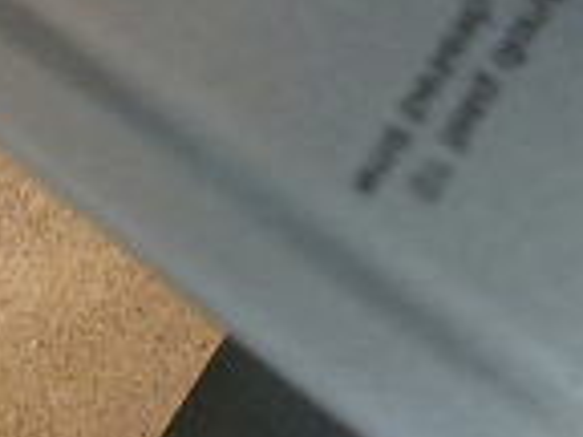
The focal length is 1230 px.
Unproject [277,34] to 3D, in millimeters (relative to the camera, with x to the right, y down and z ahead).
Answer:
(-1, -9, 62)

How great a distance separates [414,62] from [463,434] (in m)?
0.019

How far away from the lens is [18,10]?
0.067 meters

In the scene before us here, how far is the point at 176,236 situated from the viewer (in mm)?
66

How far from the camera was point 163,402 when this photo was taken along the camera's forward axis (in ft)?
1.579

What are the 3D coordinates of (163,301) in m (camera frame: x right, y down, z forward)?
(-0.042, 0.028, 0.419)

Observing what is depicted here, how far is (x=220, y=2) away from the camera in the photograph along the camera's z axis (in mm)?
63

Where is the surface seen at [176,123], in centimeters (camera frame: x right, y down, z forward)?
(-0.6, -0.5, 6.5)

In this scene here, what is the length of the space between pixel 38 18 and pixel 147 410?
0.418 metres

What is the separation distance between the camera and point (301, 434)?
47.6cm

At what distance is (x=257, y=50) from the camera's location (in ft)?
0.204

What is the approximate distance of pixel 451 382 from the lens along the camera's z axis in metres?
0.061

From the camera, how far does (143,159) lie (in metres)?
0.066

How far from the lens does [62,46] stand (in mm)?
67
